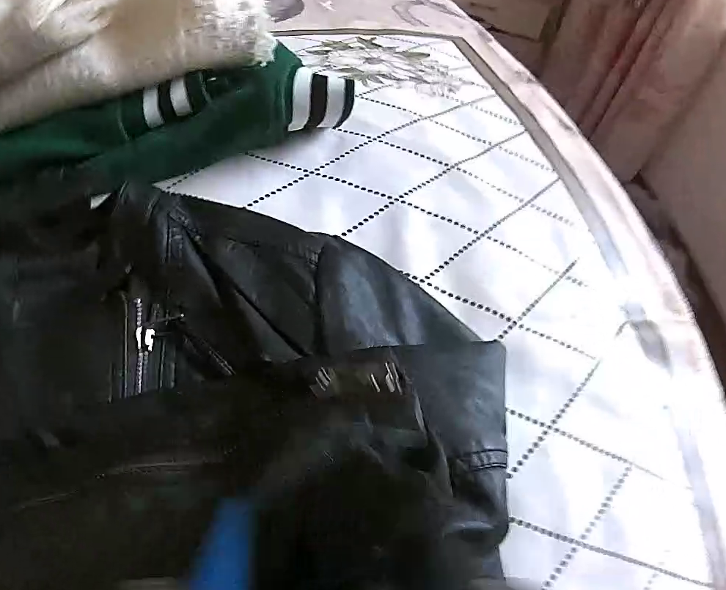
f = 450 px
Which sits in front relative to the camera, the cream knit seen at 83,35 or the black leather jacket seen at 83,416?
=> The black leather jacket.
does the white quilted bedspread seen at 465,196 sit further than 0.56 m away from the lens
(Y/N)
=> N.
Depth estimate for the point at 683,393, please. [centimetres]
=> 26 cm.
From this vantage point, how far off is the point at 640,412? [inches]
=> 10 in.
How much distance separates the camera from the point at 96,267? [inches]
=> 9 in.
